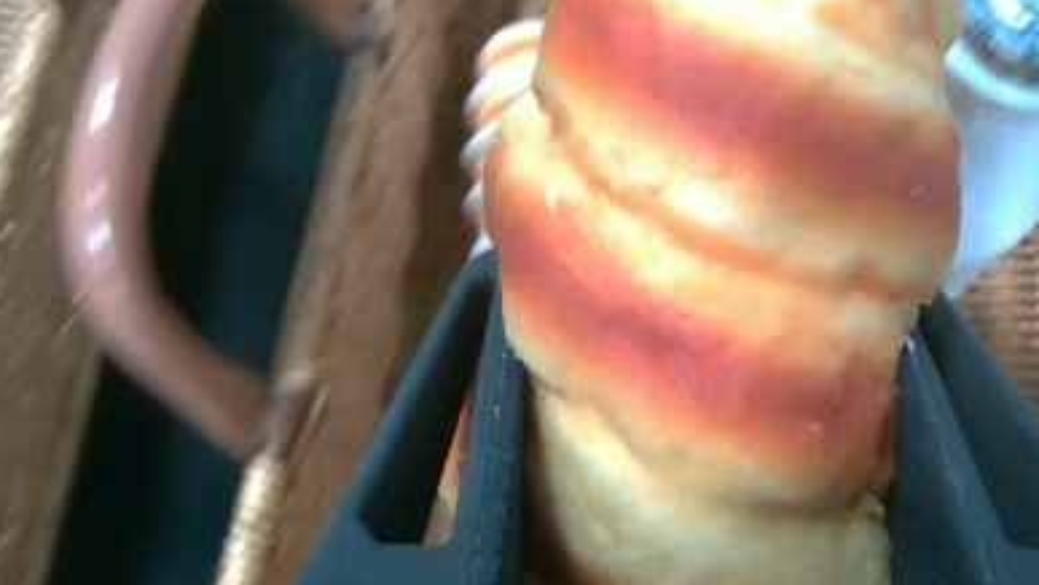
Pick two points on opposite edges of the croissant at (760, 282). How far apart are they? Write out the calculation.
Actual size ≈ 4.7 cm
Edges: (500, 270), (931, 291)
Apparent size = √((931 − 500)² + (291 − 270)²) = 432 px
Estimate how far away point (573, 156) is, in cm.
9.1
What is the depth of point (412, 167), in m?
0.26
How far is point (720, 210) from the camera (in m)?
0.08
